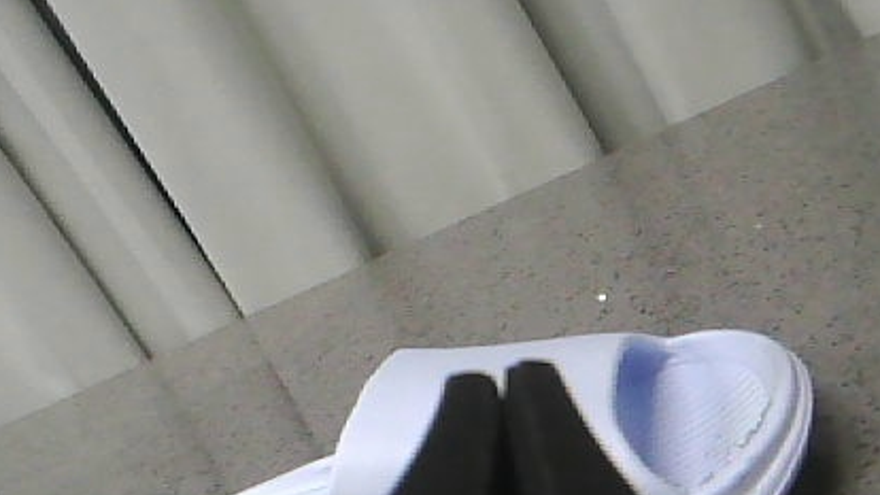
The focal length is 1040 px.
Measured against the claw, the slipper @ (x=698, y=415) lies right.
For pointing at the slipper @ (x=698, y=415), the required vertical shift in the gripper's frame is down.
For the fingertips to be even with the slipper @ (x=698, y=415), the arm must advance 16 cm.
